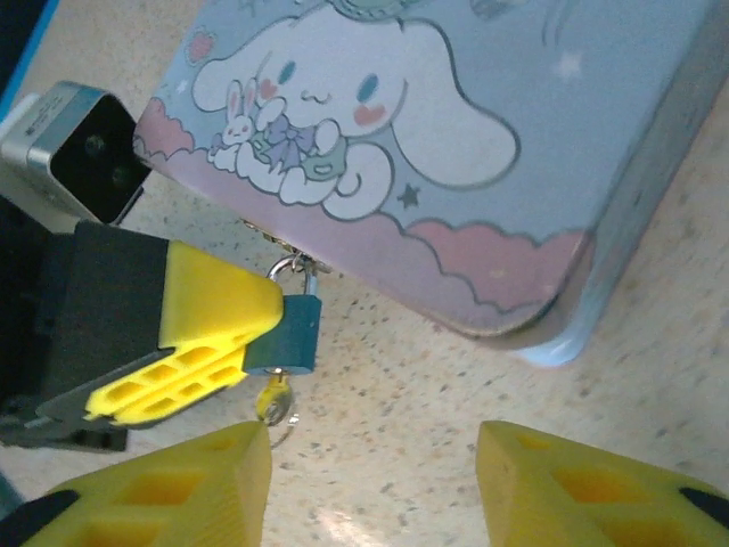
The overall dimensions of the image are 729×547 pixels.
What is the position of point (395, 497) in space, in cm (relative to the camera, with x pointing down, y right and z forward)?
(7.9, 1.1, 15.9)

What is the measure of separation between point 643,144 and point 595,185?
1.2cm

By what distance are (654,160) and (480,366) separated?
0.279ft

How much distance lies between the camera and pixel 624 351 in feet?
0.447

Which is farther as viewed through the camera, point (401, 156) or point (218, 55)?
point (218, 55)

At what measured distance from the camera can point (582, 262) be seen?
0.085 meters

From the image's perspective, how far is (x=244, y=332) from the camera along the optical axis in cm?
13.8

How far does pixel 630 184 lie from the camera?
0.297ft

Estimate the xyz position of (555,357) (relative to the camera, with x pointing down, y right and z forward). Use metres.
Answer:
(0.025, 0.059, 0.138)

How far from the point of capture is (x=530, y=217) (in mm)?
89

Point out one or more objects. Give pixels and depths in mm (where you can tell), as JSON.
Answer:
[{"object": "tiny key", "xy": [273, 399]}, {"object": "padlock", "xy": [291, 331], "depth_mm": 144}]

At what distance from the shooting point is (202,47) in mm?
169

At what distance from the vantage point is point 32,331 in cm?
13.5

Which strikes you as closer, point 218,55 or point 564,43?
point 564,43

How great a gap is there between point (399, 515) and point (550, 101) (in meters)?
0.139

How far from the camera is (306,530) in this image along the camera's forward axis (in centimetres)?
17.3

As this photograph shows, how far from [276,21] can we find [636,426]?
0.171 metres

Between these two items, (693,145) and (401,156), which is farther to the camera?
(693,145)
